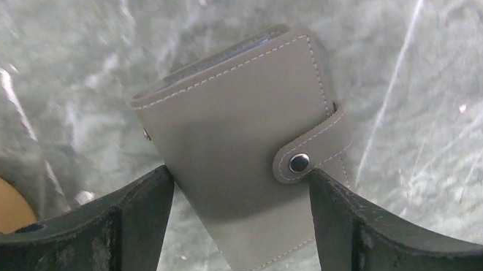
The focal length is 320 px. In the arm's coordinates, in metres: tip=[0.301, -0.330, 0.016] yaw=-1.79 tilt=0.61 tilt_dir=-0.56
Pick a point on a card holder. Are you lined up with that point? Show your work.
Card holder: at (246, 123)
Where the gripper would land, going straight down: (240, 172)
Gap right in the image ≈ 0.001 m
Gap up in the image ≈ 0.027 m
Image right, in the arm's axes = (cos(yaw), sin(yaw)) = (cos(-1.79), sin(-1.79)) = (-0.217, -0.976)
Image up, in the arm's axes = (-sin(yaw), cos(yaw)) = (0.976, -0.217)
Move = gap right × image right + gap up × image up = 0.001 × (-0.217, -0.976) + 0.027 × (0.976, -0.217) = (0.026, -0.007) m
Target = tip + move = (0.301, -0.330) + (0.026, -0.007) = (0.327, -0.337) m
Length of the move = √(0.026² + (-0.007)²) = 0.027 m
Lined up (within 0.02 m)? 0.027 ≥ 0.02, so no
